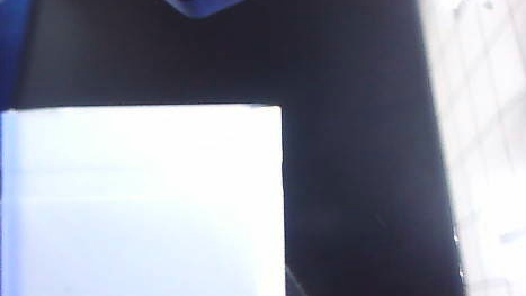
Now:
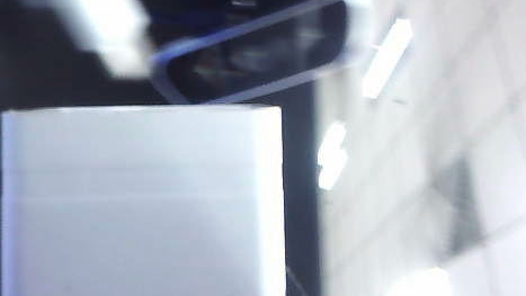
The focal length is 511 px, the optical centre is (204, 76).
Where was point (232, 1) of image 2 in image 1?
moved
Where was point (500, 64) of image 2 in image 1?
out of view
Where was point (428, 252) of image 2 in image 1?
out of view
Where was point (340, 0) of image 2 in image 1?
moved
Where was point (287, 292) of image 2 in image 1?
on the gripper
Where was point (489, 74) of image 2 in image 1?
out of view
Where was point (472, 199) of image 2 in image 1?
out of view
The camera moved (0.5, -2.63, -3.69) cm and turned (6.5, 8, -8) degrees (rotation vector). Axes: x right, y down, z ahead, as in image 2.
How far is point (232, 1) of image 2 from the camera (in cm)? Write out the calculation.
Same point in image 1: it moved, so can't triangulate
Estimated depth ≈ 17.6 cm
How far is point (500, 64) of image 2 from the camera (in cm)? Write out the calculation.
Same point in image 1: out of view, so can't triangulate
Estimated depth ≈ 281.4 cm
